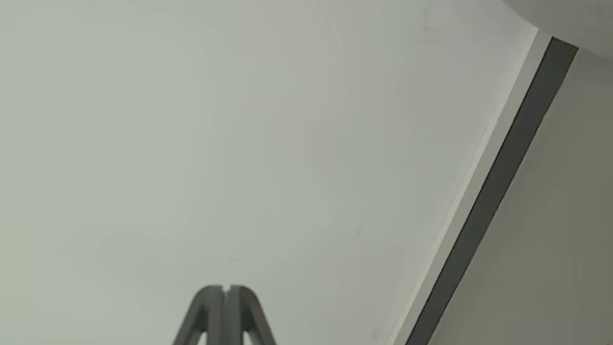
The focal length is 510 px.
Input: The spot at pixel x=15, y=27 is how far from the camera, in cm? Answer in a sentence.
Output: The spot at pixel x=15, y=27 sits 58 cm from the camera.
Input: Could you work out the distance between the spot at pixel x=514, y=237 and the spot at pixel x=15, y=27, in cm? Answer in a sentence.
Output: The actual distance between the spot at pixel x=514, y=237 and the spot at pixel x=15, y=27 is close to 71 cm.
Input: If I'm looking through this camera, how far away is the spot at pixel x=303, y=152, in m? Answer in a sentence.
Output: The spot at pixel x=303, y=152 sits 0.72 m from the camera.
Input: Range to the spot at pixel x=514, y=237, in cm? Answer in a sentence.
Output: In camera coordinates, the spot at pixel x=514, y=237 has a depth of 76 cm.
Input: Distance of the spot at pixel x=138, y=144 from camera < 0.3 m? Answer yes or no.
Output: no
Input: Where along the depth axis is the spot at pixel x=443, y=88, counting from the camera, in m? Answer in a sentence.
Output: The spot at pixel x=443, y=88 has a depth from the camera of 0.72 m.
